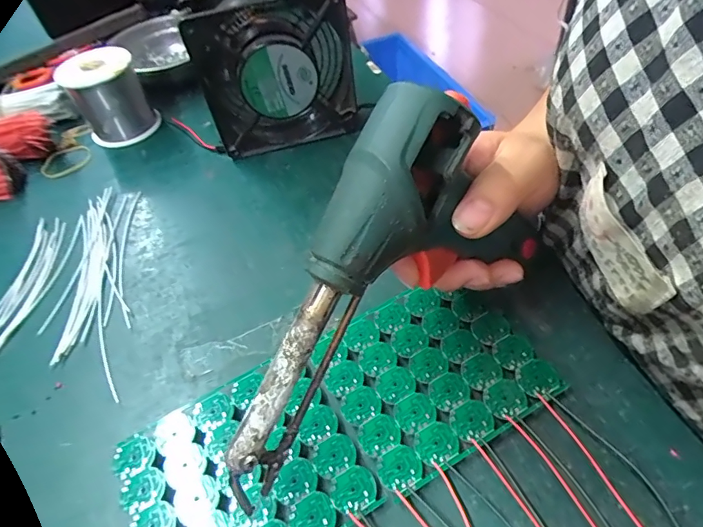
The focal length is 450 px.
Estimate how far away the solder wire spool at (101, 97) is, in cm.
41.3
